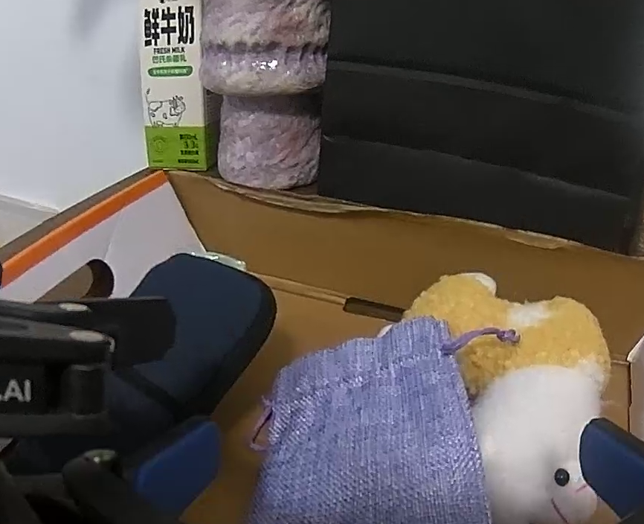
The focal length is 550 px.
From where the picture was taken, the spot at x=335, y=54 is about 42.6cm away.
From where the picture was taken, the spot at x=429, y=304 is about 26.3cm away.
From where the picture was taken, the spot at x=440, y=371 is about 21.6cm away.
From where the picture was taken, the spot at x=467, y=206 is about 42.3cm away.
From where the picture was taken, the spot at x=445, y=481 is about 17.3cm away.
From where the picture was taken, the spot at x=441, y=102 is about 40.1cm away.
